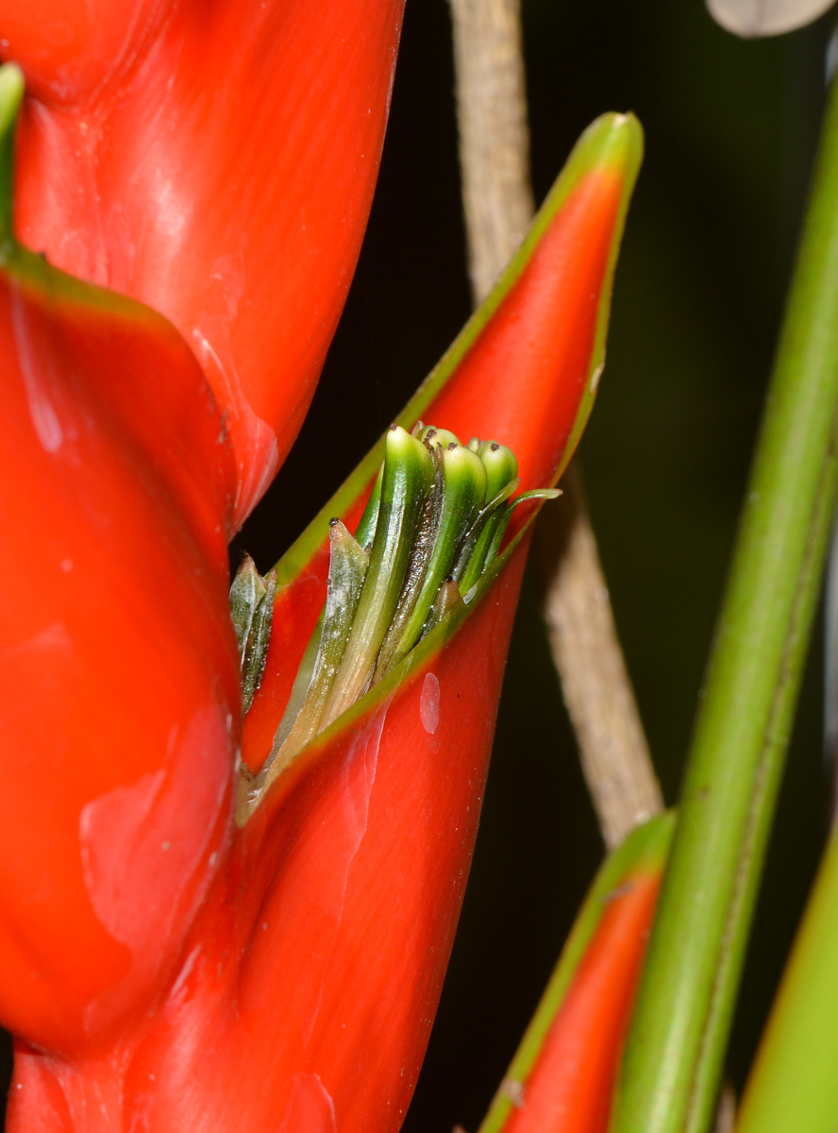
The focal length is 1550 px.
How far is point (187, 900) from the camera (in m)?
0.130
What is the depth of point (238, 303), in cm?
14.1
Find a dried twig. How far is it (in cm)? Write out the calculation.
Position in the image: (593, 668)
Endpoints: (568, 468), (627, 832)
Apparent size = √((627 − 568)² + (832 − 468)²) = 369 px
True size ≈ 5.2 cm
Distance = focal length × true size ÷ apparent size = 1550 × 5.2 ÷ 369 = 21.8 cm
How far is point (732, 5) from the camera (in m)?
0.219
